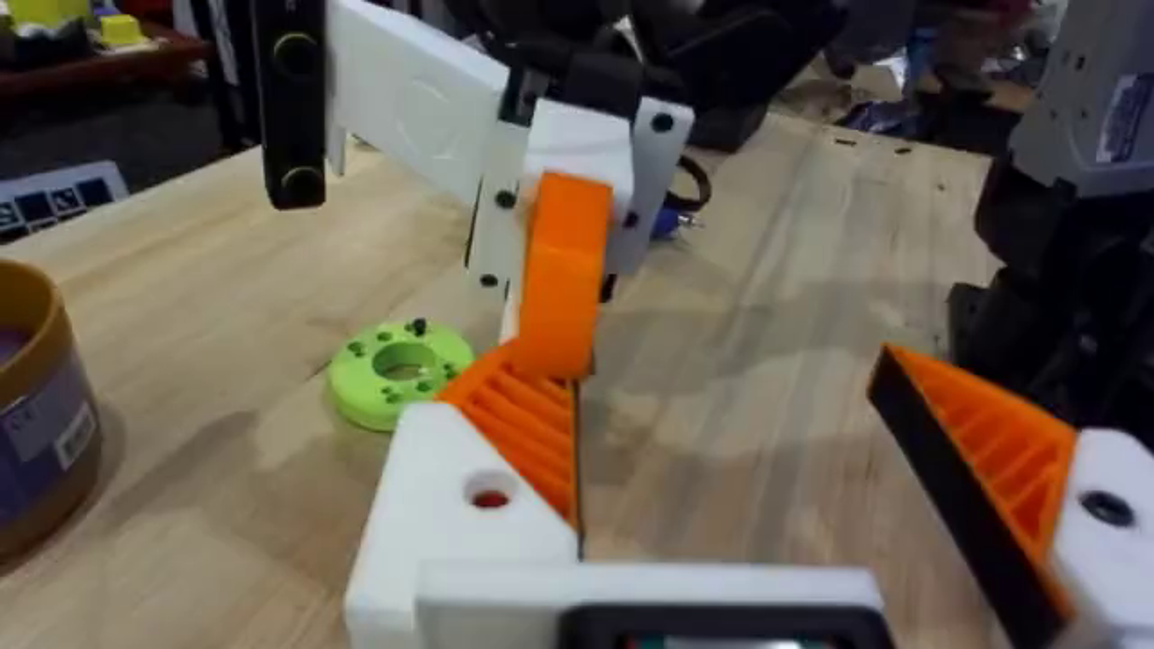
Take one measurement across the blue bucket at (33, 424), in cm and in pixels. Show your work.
Actual span ≈ 12.0 cm
Edges: (51, 280), (51, 532)
Span in pixels = 532 - 280 = 252 px
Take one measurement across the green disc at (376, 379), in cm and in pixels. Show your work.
Actual span ≈ 8.6 cm
Edges: (339, 410), (441, 326)
Span in pixels = √((441 - 339)² + (410 - 326)²) = 132 px
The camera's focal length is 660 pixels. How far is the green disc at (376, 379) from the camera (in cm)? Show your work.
Distance from the camera = focal length × actual span / span in pixels = 660 × 8.6 / 132 = 43.0 cm
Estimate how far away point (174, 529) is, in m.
0.32
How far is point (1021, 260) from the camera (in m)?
0.39
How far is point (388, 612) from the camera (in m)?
0.11
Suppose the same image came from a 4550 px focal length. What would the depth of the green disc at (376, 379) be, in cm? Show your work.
Distance from the camera = focal length × actual span / span in pixels = 4550 × 8.6 / 132 = 296.4 cm
